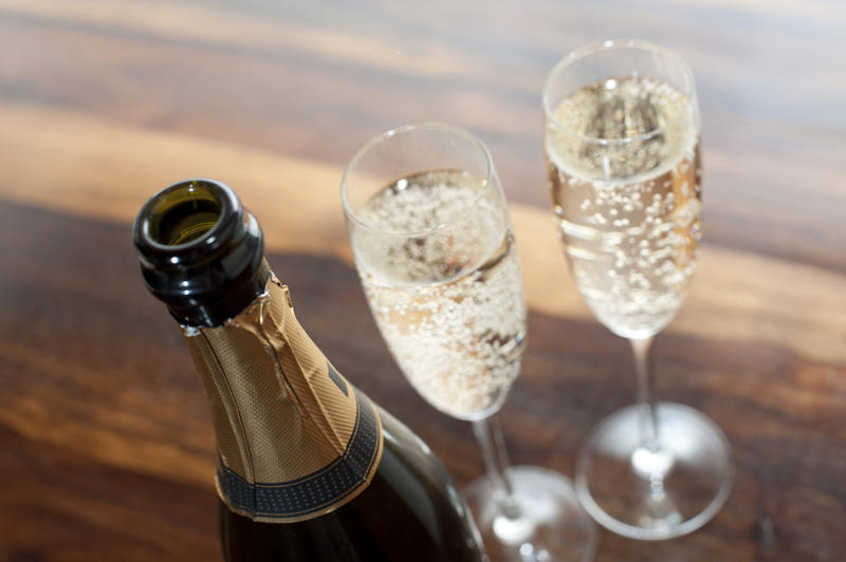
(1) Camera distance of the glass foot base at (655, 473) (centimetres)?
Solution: 70.6 cm
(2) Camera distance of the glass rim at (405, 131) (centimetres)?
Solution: 57.2 cm
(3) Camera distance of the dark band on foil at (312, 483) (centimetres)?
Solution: 54.0 cm
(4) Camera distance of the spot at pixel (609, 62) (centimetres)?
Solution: 59.1 cm
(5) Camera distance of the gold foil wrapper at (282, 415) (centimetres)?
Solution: 51.9 cm
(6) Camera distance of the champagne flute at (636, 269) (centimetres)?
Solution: 59.1 cm
